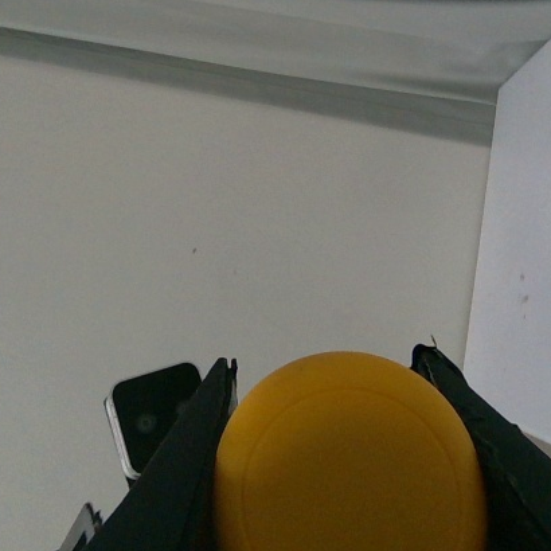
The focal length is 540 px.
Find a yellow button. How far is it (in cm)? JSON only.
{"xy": [347, 460], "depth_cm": 7.1}
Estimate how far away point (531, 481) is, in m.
0.07
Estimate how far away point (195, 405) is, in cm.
8.3
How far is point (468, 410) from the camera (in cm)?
8.0
